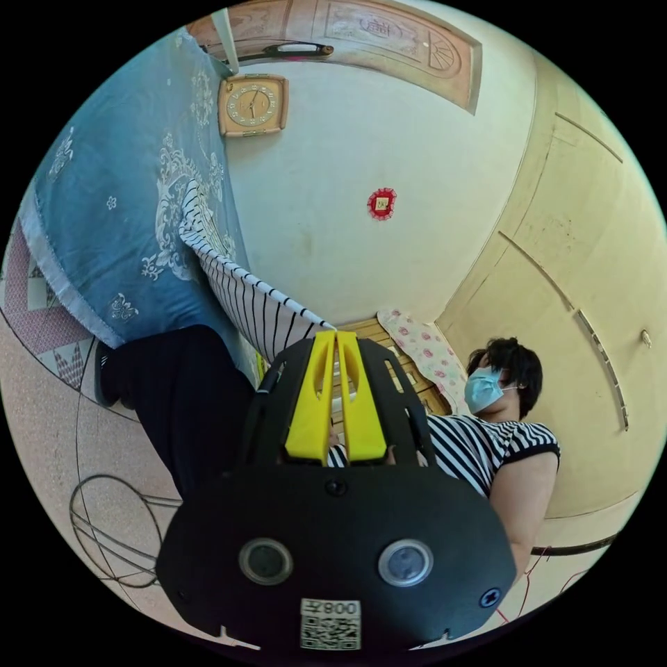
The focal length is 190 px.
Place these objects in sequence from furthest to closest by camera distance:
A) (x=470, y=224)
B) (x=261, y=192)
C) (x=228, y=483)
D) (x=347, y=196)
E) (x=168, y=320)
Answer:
1. (x=470, y=224)
2. (x=347, y=196)
3. (x=261, y=192)
4. (x=168, y=320)
5. (x=228, y=483)

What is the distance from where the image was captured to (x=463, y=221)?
5.085ft

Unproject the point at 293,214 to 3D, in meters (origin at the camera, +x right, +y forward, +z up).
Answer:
(-0.288, 1.145, 0.845)

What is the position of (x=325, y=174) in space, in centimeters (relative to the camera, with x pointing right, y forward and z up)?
(-6.6, 97.5, 105.1)

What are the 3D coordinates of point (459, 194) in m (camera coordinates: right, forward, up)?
(1.154, 1.286, 1.338)

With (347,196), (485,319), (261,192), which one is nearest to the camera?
(261,192)

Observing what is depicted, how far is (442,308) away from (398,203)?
2128mm

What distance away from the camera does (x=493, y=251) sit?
72.42 inches

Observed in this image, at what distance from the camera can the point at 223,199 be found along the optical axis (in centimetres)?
69.2

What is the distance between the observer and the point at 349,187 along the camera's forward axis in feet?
3.600

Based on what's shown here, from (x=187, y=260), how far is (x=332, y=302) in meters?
1.724

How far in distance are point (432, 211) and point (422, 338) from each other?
1477mm

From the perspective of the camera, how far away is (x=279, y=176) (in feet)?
2.966

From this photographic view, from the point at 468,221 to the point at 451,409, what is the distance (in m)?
2.033

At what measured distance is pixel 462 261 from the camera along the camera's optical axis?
2068mm

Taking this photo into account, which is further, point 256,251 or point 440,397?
point 440,397

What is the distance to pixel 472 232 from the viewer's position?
5.587ft

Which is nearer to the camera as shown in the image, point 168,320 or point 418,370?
point 168,320

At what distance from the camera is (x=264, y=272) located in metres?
1.452

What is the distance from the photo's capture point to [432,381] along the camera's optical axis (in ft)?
6.457

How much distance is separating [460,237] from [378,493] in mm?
2471

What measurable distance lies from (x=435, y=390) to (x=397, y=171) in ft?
6.937

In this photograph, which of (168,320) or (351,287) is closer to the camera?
(168,320)
